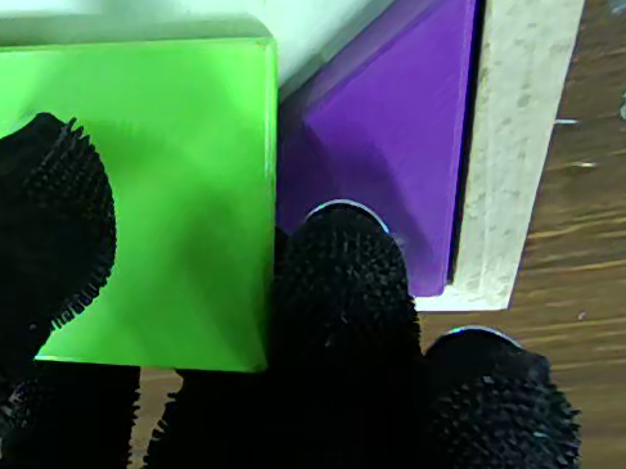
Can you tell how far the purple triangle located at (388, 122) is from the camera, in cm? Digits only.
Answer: 10.1
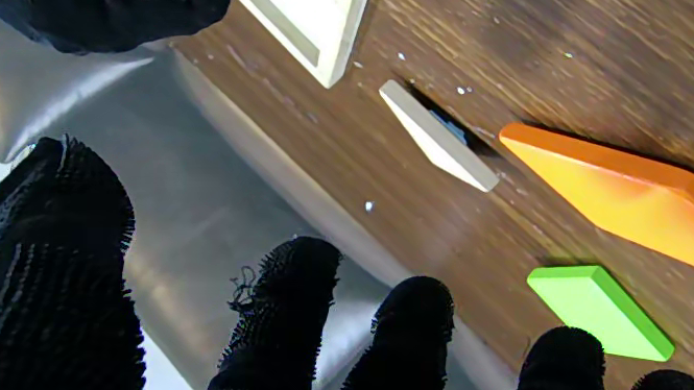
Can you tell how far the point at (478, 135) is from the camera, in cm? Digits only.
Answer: 24.0
